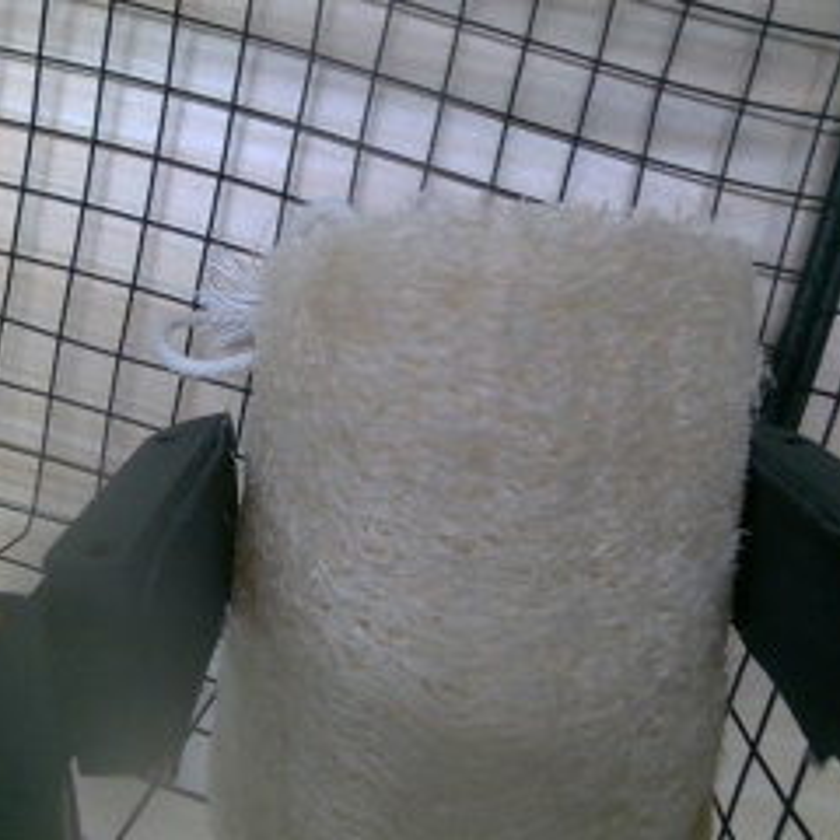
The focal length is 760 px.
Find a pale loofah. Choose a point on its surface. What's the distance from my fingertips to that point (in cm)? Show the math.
Where the fingertips would meet: at (461, 463), depth ≈ 11.2 cm
Pale loofah: at (509, 372), depth ≈ 6.8 cm
Forward = object depth - fingertip depth = 6.8 - 11.2 = -4.4 cm
Right of the fingertips ≈ 0.1 cm
Down from the fingertips ≈ -1.1 cm
Straight-line distance = √(forward² + right² + down²) = √((-4.4)² + 0.1² + (-1.1)²) = 4.5 cm
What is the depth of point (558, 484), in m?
0.070
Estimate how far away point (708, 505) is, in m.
0.076
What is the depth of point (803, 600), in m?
0.075
